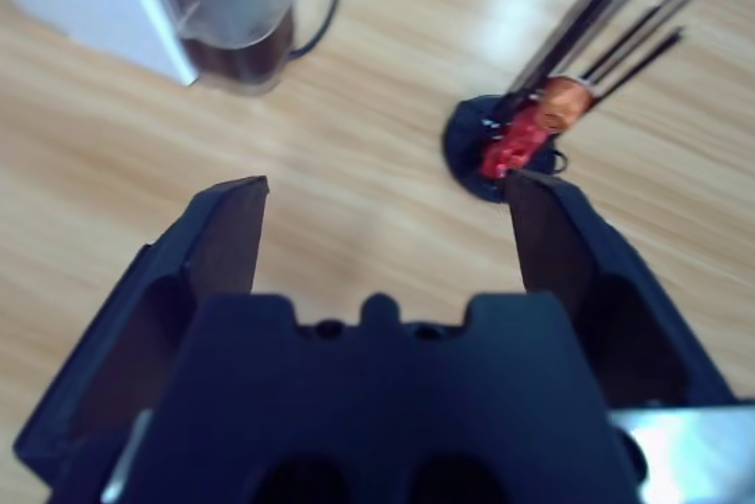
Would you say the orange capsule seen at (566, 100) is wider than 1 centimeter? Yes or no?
yes
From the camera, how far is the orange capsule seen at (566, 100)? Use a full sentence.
The camera sees the orange capsule seen at (566, 100) at a depth of 258 millimeters.
